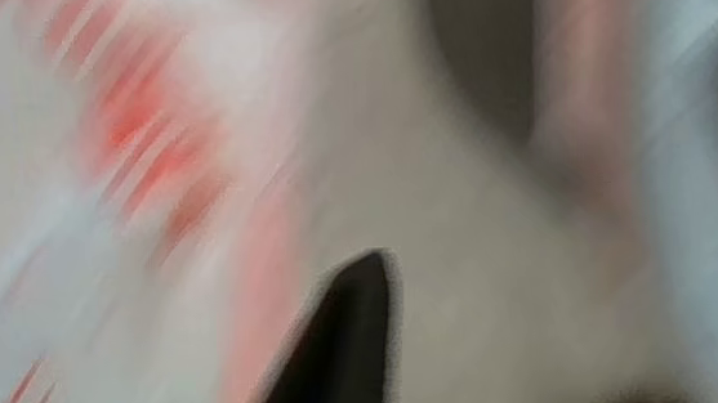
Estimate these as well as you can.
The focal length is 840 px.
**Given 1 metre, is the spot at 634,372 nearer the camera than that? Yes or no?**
yes

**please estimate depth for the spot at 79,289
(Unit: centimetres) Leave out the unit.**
30.1

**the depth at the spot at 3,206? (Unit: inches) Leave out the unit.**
11.9

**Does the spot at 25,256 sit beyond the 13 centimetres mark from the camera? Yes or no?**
yes

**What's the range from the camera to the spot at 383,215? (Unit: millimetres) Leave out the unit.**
458

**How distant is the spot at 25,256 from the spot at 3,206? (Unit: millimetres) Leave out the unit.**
18

